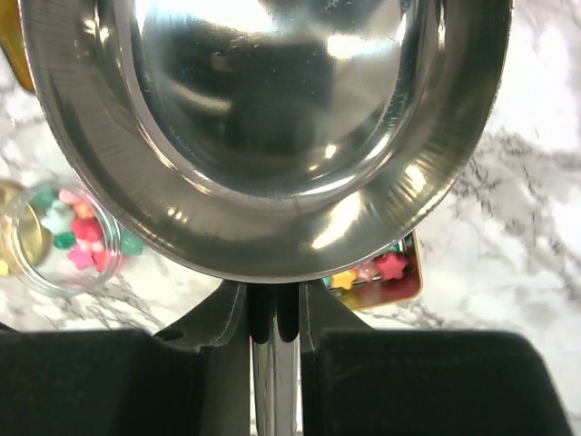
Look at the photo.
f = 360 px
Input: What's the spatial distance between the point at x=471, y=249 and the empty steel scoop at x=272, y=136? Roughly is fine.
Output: 23 cm
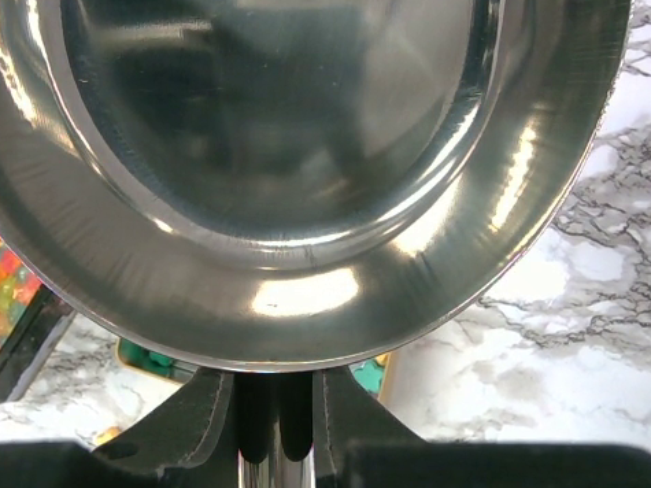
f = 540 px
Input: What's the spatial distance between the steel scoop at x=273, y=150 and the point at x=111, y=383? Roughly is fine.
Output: 36 cm
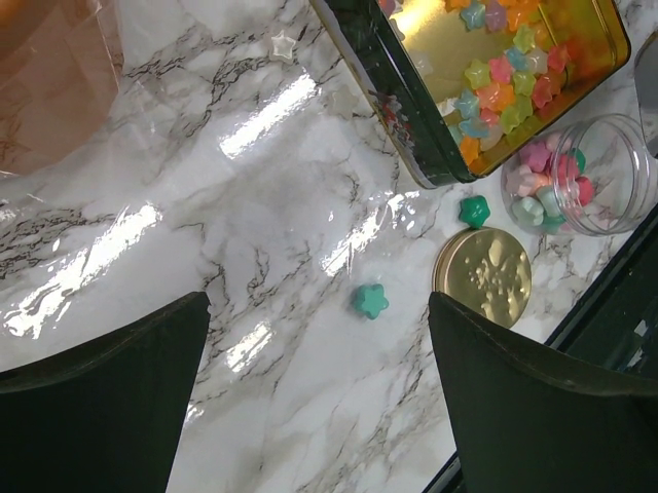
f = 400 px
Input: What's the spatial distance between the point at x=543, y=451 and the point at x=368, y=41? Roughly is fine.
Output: 23 cm
